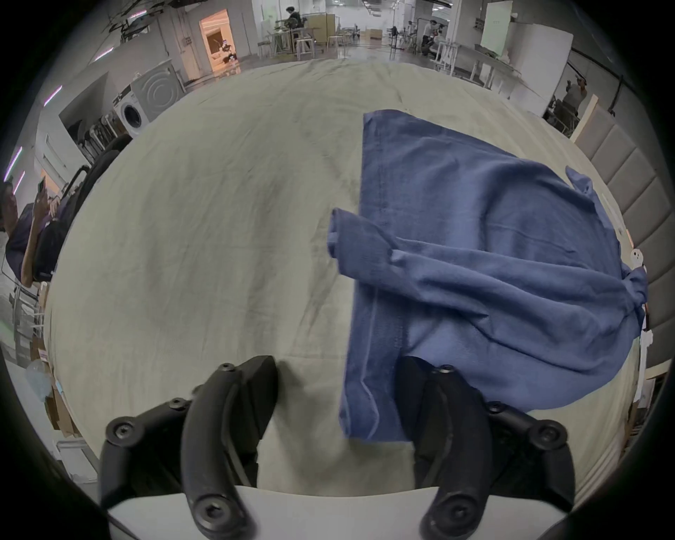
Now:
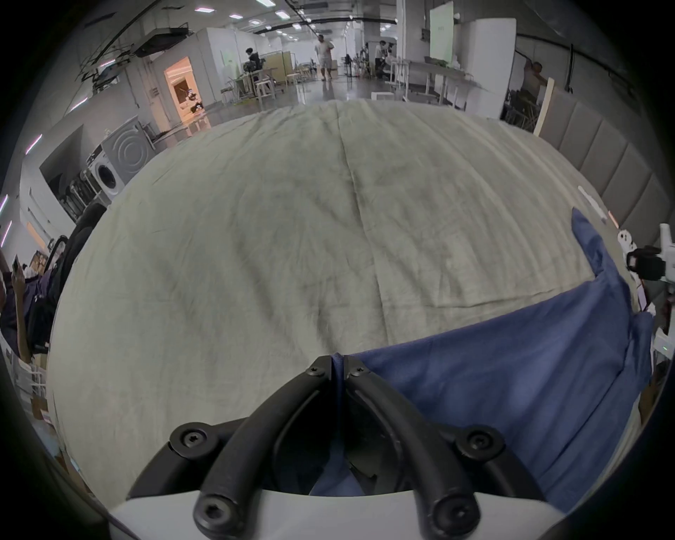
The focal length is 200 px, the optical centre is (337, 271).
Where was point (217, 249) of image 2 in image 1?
[279, 139]
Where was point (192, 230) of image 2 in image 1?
[249, 128]
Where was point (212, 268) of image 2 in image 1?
[273, 150]
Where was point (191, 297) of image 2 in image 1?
[246, 171]
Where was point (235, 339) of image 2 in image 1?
[294, 199]
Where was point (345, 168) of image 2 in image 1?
[401, 106]
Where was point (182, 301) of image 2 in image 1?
[236, 174]
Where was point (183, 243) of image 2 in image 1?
[239, 137]
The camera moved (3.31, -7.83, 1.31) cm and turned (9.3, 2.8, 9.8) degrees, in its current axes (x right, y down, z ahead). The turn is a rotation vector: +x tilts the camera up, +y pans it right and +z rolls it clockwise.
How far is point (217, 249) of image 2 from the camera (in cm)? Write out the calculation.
In image 1: (279, 139)
Lens distortion: too large to triangulate
Estimated depth ≈ 18.9 cm
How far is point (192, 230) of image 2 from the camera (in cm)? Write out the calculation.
In image 1: (249, 128)
Lens distortion: too large to triangulate
Estimated depth ≈ 21.2 cm
